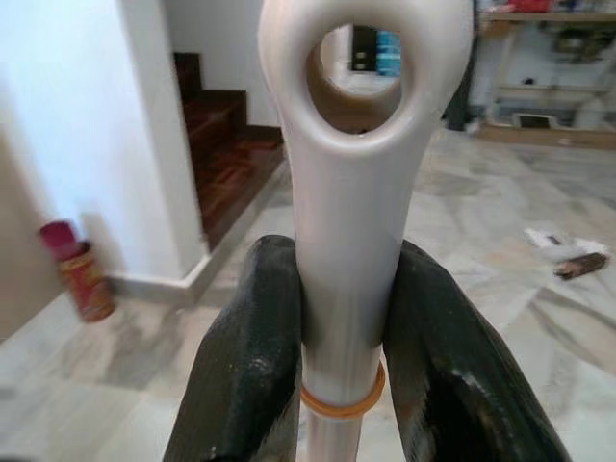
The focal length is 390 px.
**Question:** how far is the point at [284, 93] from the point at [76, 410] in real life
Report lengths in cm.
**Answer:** 107 cm.

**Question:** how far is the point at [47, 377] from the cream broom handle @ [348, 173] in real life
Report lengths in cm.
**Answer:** 117 cm.

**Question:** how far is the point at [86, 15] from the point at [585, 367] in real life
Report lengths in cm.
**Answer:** 139 cm.

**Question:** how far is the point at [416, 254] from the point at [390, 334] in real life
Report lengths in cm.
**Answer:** 2 cm.

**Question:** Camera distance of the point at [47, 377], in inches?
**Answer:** 38 in.

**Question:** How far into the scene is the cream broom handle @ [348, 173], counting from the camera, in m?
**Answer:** 0.06 m.

